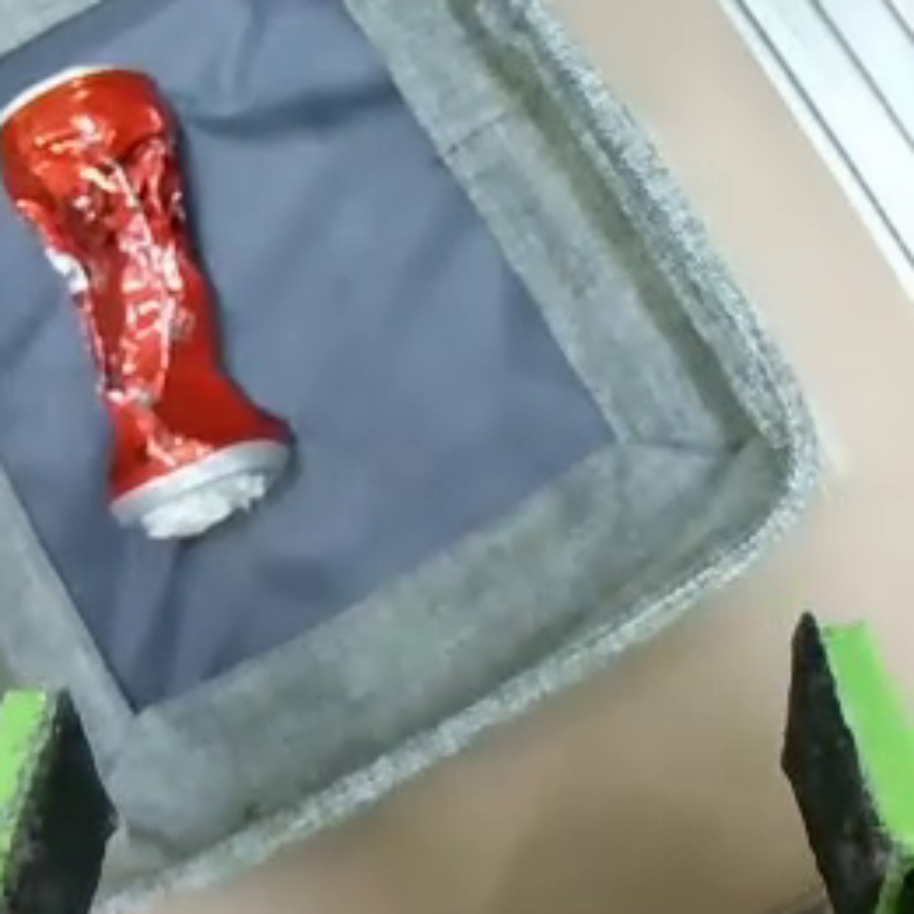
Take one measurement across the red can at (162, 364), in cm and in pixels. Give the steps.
Real span ≈ 12.7 cm
Endpoints: (57, 79), (220, 519)
Span in pixels = √((220 - 57)² + (519 - 79)²) = 469 px
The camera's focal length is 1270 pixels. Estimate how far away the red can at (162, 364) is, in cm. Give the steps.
Depth = focal length × real span / span in pixels = 1270 × 12.7 / 469 = 34.4 cm
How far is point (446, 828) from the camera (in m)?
0.348
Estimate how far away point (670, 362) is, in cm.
35.1
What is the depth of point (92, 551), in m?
0.362
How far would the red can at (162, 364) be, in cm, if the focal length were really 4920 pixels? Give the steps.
Depth = focal length × real span / span in pixels = 4920 × 12.7 / 469 = 133.2 cm
